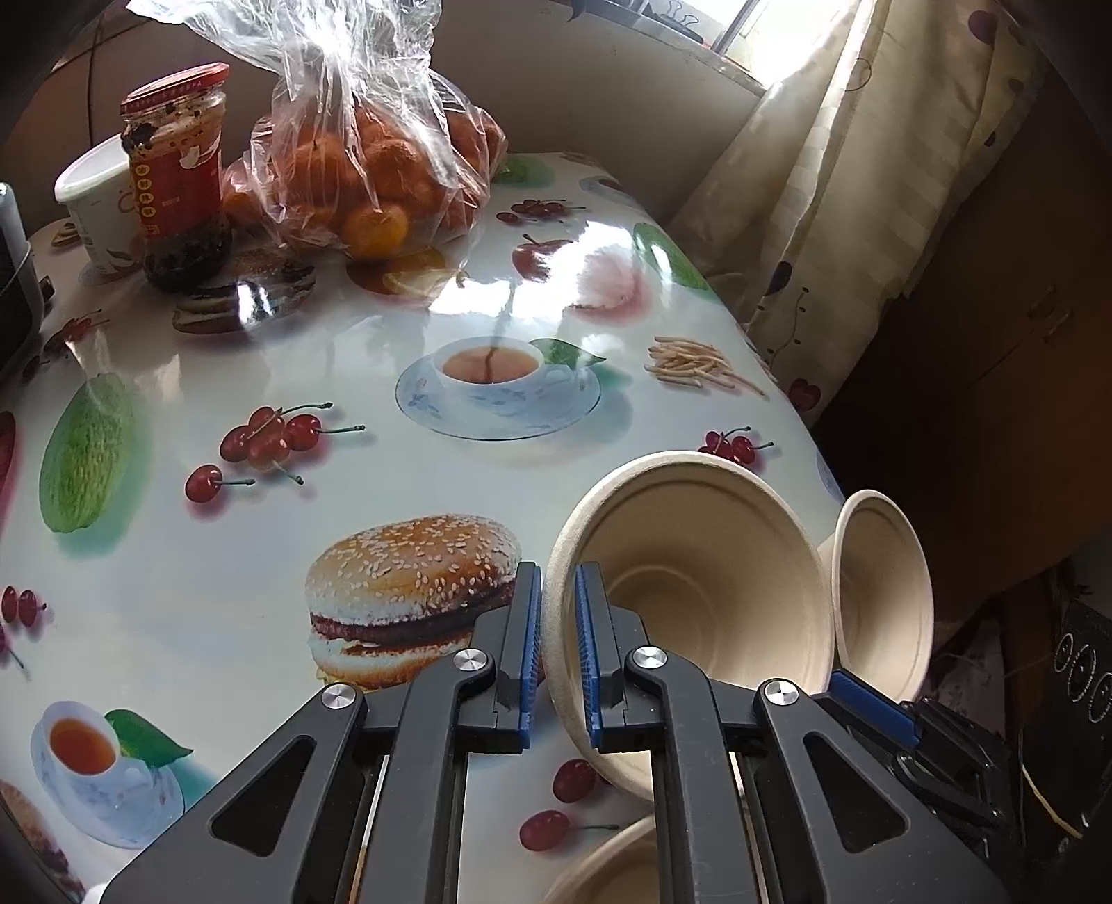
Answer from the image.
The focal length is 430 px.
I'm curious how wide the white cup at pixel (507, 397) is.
6.7 centimeters
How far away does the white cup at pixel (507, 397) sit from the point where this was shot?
21.3 centimeters
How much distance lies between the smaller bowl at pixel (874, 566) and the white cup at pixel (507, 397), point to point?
25.0 centimeters
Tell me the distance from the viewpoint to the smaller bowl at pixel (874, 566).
21.3 centimeters
